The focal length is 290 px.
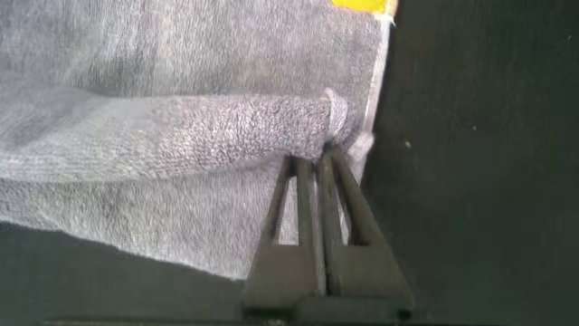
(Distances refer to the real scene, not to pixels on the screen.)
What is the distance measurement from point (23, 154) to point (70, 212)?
40mm

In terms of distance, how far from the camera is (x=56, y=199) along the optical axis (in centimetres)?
17.1

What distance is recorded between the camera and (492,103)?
0.554 feet

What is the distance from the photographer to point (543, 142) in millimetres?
167

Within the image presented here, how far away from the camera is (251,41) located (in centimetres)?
17.4

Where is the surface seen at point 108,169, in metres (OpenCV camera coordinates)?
(-0.098, 0.002, 0.160)

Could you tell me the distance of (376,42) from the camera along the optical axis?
0.17m

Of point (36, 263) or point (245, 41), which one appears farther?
point (36, 263)

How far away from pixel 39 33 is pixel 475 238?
0.30 metres

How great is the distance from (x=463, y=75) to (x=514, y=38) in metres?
0.03

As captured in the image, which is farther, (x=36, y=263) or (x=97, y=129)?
(x=36, y=263)

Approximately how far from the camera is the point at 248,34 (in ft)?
0.57

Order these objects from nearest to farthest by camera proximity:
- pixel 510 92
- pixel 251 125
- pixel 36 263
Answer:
pixel 251 125
pixel 510 92
pixel 36 263

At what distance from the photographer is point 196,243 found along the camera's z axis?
0.571 feet

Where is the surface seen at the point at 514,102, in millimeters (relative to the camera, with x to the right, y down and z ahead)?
(131, -37, 167)

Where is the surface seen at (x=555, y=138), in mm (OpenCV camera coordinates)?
(154, -16, 166)

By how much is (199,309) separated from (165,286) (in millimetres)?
28

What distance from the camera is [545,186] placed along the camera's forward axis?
0.17 meters

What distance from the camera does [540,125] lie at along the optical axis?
167 mm

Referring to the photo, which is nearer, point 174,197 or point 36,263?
point 174,197

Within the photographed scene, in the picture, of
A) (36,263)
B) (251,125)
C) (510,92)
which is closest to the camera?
(251,125)

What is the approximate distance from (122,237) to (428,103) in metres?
0.20

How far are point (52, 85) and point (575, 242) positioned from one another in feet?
1.10
